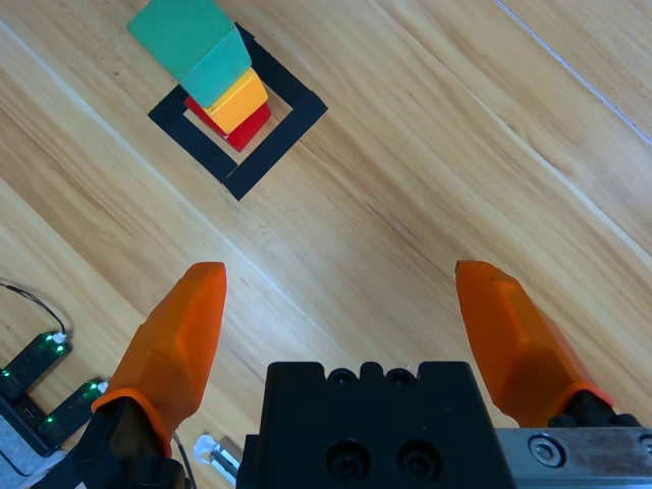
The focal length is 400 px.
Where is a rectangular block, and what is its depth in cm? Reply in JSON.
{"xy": [222, 66], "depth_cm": 21.2}
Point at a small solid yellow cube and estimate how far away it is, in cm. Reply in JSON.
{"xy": [242, 99], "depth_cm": 25.0}
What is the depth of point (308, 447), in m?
0.067
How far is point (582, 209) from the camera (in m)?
0.311
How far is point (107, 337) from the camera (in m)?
0.316
